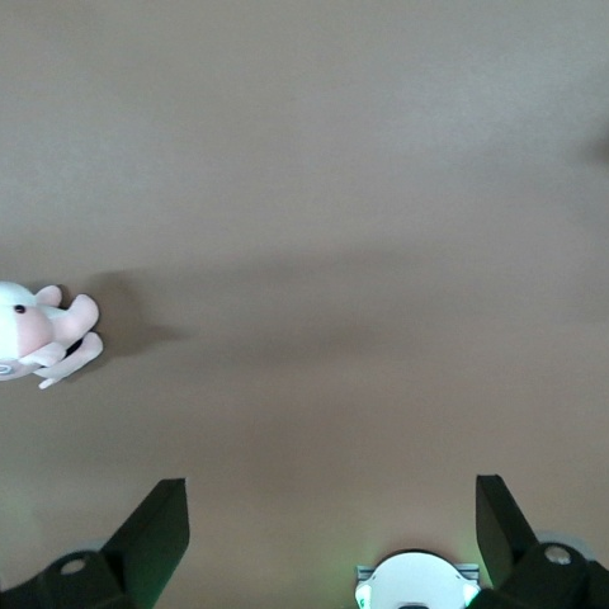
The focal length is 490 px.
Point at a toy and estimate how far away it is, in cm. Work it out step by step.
Location: (13, 333)
Edge pixels: (25, 374), (31, 293)
Size in pixels = √((31 − 25)² + (374 − 293)²) = 81 px
True size ≈ 9.5 cm
Depth = focal length × true size ÷ size in pixels = 490 × 9.5 ÷ 81 = 57.5 cm
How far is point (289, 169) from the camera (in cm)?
60.1
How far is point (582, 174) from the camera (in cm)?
56.6
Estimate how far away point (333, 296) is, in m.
0.637
